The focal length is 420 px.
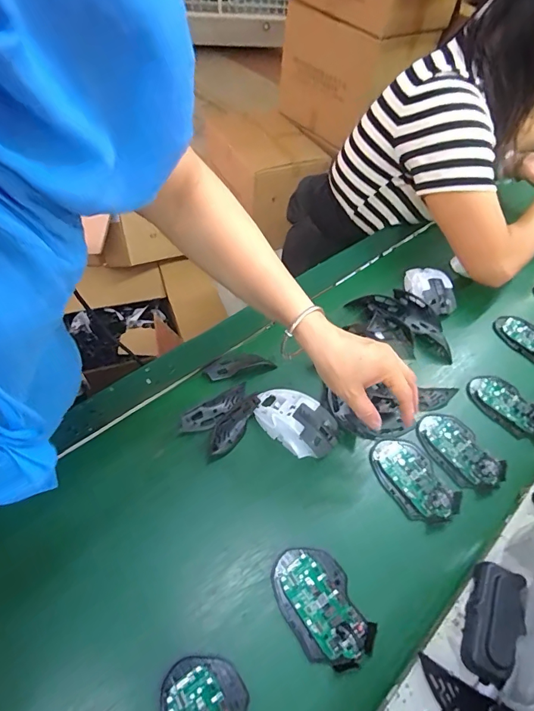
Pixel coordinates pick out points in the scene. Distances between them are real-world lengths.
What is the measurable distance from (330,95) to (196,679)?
75.52 inches

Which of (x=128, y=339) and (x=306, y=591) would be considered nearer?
(x=306, y=591)

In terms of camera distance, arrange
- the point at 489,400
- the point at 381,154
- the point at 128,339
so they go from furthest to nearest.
the point at 128,339 → the point at 381,154 → the point at 489,400

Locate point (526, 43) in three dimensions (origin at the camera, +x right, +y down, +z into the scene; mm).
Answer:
(397, -477, 639)

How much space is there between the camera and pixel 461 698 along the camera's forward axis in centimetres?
37.7

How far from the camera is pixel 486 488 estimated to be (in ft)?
1.690

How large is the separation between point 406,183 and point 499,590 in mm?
647

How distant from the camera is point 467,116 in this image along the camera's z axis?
2.165 ft

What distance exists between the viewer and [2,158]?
0.611ft

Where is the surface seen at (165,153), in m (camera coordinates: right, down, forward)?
(-0.064, -0.127, 0.262)

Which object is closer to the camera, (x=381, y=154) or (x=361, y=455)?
(x=361, y=455)

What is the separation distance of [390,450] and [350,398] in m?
0.167

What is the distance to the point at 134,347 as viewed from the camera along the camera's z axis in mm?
1410

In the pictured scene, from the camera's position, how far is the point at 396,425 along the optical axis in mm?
560

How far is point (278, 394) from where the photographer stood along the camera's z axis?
543 mm

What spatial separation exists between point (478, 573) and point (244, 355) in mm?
381

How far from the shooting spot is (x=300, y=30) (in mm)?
1675

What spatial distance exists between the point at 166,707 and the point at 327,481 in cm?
27.4

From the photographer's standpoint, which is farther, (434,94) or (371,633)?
(434,94)

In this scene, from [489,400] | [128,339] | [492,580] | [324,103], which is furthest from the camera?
[324,103]

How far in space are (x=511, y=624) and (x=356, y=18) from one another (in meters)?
1.767

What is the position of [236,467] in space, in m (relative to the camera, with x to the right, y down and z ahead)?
(-0.038, 0.140, 0.515)

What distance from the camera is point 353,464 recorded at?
534 millimetres
